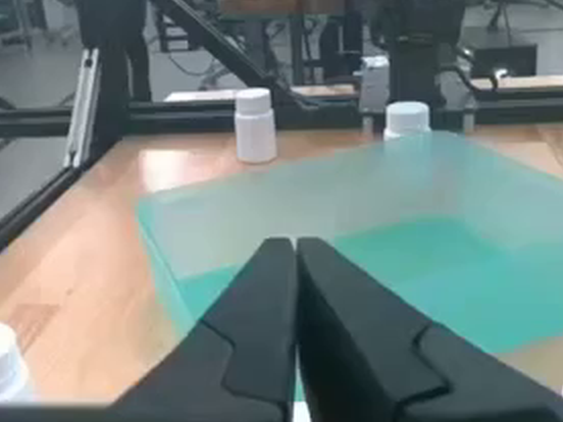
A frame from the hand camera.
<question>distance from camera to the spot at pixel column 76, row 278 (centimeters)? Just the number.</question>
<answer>49.1</answer>
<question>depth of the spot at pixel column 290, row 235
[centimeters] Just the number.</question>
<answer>50.5</answer>
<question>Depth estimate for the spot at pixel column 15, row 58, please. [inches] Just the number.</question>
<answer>155.4</answer>
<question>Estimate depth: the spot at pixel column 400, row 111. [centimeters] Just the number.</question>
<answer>57.4</answer>
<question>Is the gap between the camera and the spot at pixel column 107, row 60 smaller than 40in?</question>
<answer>Yes</answer>
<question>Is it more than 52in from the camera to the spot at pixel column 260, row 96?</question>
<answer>No</answer>
